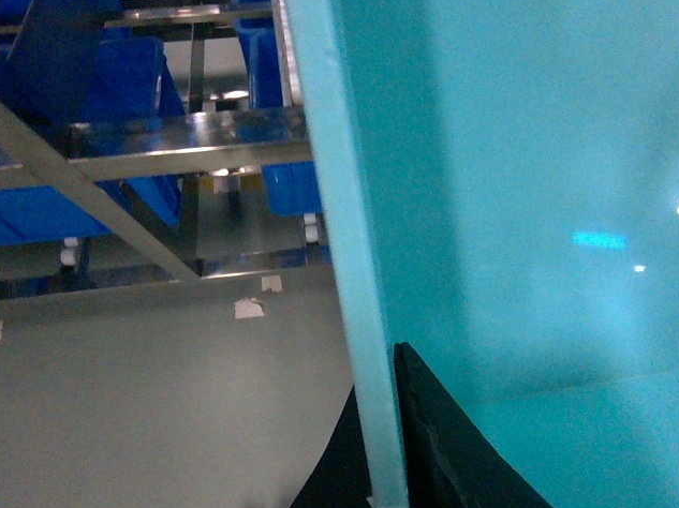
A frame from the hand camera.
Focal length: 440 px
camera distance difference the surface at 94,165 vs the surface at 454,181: 0.282 m
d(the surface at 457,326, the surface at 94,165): 0.403 m
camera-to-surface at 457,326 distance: 0.153 m
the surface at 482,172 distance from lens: 0.140 m
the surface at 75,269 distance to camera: 0.842 m
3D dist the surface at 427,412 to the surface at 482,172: 0.091 m
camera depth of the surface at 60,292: 0.803 m
